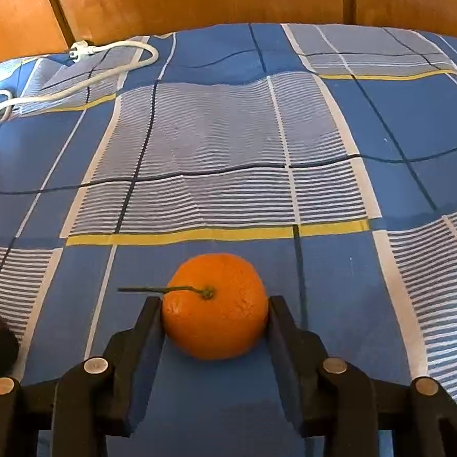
Does the orange near (219, 327) measure wider than 0.7 in across?
yes
Find the depth of the orange near (219, 327).
~3.9 in
